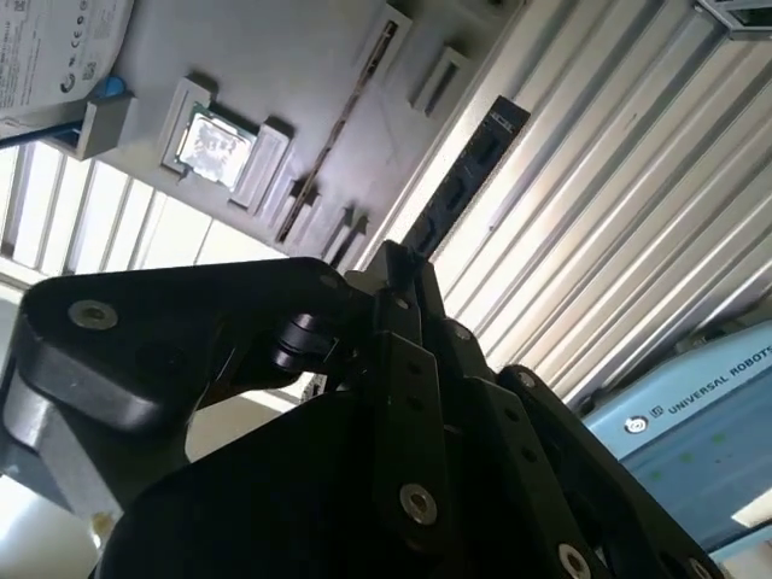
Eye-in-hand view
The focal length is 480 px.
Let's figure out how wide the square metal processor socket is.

I'd say 0.036 m.

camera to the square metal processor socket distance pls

Looks like 0.271 m.

